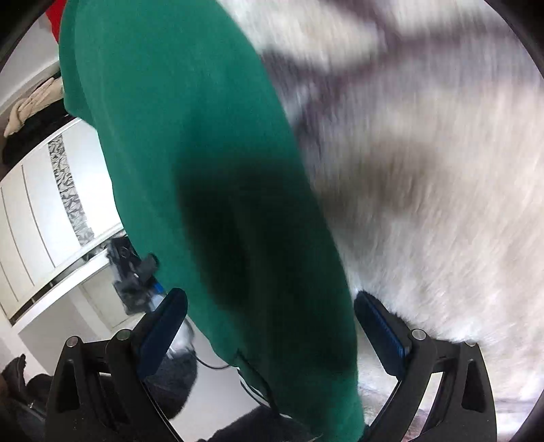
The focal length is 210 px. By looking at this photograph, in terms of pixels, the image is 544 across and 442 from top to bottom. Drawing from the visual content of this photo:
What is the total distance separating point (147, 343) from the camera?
6.5 cm

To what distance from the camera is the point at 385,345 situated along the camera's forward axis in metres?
0.07

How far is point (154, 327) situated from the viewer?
7.4 centimetres

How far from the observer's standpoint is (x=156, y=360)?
0.221ft

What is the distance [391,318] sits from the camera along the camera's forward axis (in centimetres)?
7.8

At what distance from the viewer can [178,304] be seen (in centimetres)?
10.0

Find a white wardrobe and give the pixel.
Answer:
(44, 211)

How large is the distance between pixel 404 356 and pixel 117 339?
4.47 inches

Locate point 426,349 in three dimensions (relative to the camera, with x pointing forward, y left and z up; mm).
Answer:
(54, -61, -47)

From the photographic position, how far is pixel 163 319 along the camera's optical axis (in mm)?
83

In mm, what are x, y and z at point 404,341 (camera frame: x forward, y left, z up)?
(62, -54, -44)

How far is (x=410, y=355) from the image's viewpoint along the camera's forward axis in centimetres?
5.6
